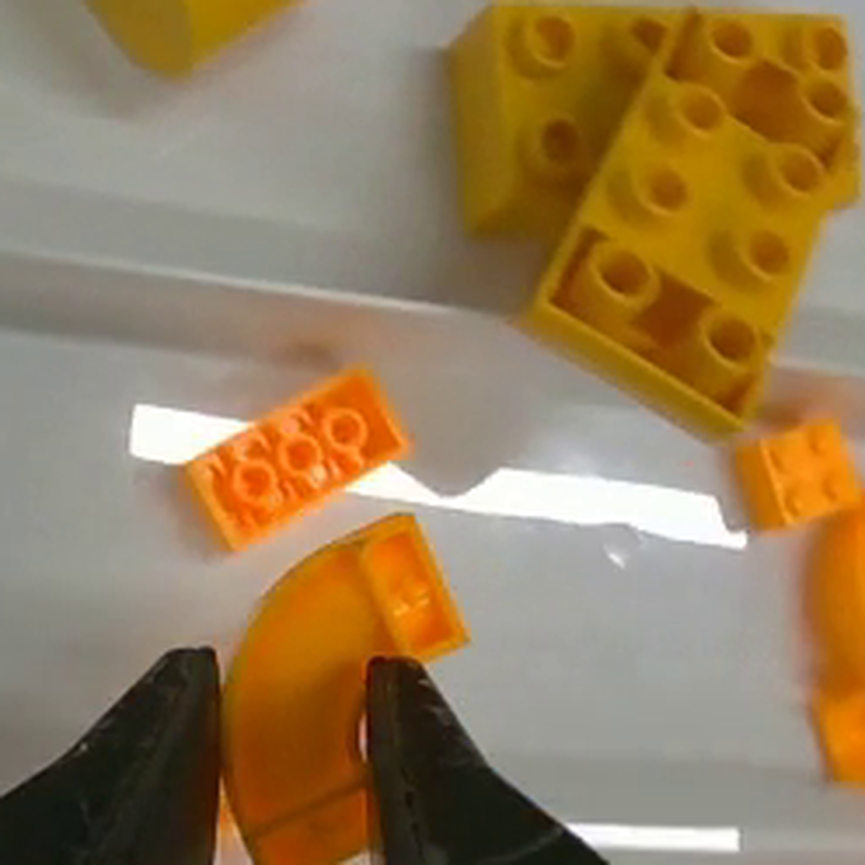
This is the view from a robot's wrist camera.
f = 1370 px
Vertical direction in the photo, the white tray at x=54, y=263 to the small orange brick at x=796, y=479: down.
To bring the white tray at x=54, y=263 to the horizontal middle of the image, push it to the right.
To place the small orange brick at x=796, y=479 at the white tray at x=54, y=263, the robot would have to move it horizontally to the left in the image.
